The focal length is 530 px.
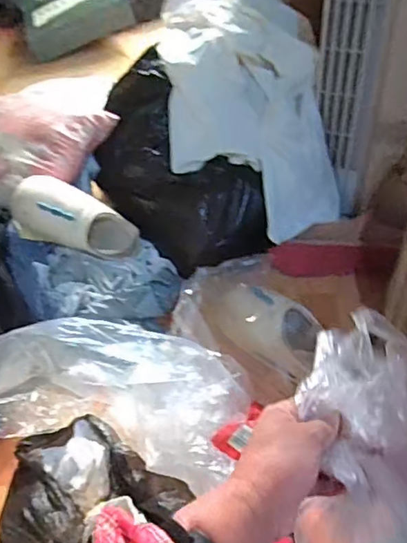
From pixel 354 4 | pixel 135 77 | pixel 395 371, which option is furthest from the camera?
pixel 135 77

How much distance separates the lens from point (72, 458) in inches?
31.89

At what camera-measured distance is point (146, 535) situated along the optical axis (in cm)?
31.7

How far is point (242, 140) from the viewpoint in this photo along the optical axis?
3.588ft

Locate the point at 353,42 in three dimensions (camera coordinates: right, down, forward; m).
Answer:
(0.259, -0.395, 0.949)

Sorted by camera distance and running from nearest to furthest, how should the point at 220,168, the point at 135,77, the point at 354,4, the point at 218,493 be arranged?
the point at 218,493
the point at 354,4
the point at 220,168
the point at 135,77

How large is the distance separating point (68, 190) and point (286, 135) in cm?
43.9

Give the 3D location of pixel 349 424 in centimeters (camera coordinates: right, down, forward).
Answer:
(11.8, 12.5, 43.2)

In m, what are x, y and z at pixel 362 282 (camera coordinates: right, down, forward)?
(0.322, 0.022, 1.092)

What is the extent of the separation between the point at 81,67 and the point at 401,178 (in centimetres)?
134.0

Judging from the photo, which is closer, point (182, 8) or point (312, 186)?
point (312, 186)

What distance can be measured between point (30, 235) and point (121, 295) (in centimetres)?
22.3

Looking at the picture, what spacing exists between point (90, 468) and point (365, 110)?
2.631 feet

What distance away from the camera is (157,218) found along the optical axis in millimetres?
1149

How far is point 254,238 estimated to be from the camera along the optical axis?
1.084 metres

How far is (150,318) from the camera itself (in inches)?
42.10

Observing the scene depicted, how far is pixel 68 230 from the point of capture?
3.432ft

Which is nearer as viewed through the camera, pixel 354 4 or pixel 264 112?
pixel 354 4

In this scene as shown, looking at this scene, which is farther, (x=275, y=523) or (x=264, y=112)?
(x=264, y=112)

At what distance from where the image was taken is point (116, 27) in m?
2.020

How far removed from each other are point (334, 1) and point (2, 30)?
1639 mm

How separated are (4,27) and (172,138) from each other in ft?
4.649

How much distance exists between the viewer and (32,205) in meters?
1.034
